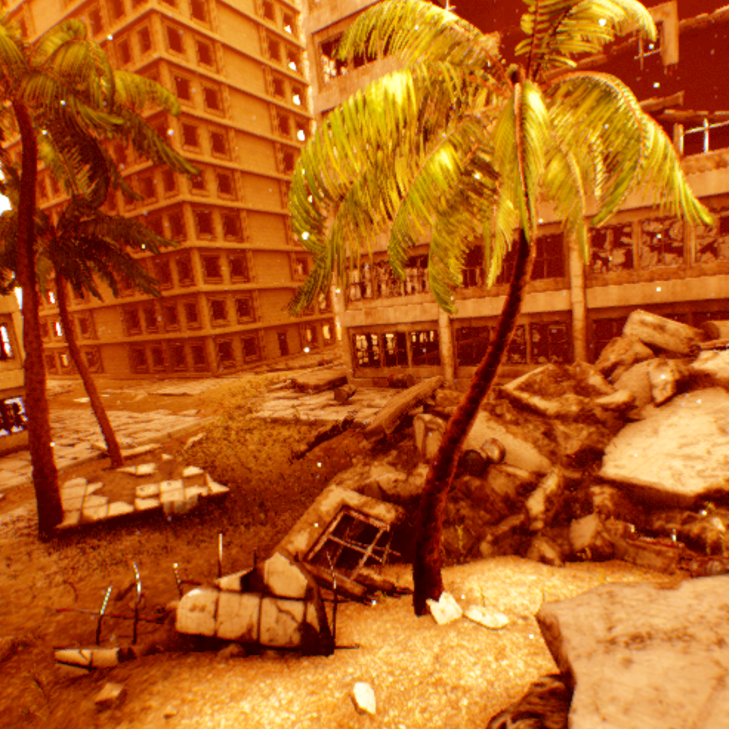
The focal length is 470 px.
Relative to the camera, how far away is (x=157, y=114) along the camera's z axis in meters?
33.3

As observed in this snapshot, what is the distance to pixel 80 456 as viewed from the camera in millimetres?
18334

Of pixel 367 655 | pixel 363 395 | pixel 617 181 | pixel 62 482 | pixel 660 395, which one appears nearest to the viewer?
pixel 617 181

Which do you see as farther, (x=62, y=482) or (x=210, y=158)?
(x=210, y=158)

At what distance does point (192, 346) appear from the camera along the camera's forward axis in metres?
36.2

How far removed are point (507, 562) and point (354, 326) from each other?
14.6m

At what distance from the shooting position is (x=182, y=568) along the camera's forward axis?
883cm

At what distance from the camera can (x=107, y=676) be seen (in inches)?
231

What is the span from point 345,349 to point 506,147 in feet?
55.3

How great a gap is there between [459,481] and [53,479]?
29.6 feet

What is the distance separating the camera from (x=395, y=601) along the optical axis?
6813 mm

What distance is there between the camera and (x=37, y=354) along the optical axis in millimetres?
11129

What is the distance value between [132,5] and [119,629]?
39980 mm

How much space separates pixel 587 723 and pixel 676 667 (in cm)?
69

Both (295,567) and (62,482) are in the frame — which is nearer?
(295,567)

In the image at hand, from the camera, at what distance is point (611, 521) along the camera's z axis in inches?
307

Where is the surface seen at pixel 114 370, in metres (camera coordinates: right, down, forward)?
(-21.76, 0.58, 42.67)

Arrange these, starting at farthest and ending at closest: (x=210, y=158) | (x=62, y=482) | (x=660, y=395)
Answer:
(x=210, y=158) > (x=62, y=482) > (x=660, y=395)

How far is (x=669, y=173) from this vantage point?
19.4ft

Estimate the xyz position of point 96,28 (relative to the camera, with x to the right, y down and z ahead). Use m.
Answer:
(-19.41, -24.44, 36.09)

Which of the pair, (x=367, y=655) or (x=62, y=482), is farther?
(x=62, y=482)

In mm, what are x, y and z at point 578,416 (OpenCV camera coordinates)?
(4981, 1210, 10680)

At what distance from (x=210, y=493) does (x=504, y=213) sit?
374 inches
